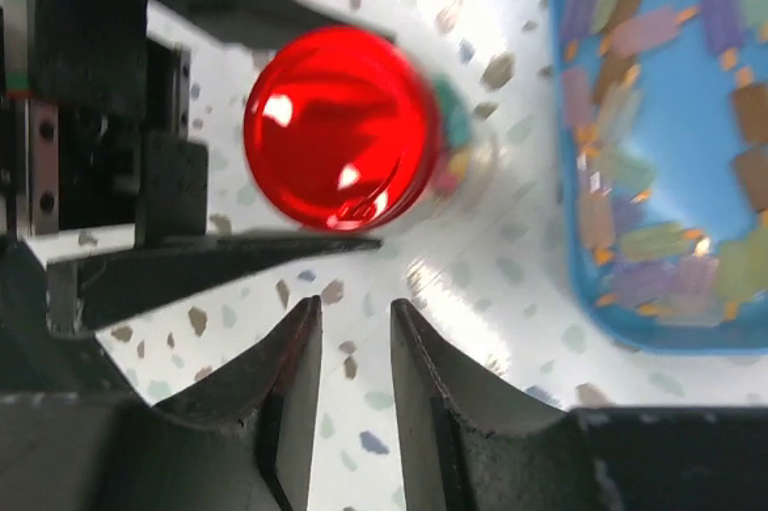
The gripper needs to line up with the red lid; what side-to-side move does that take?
left by 4 millimeters
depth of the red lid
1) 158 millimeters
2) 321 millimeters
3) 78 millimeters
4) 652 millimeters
1) 158 millimeters
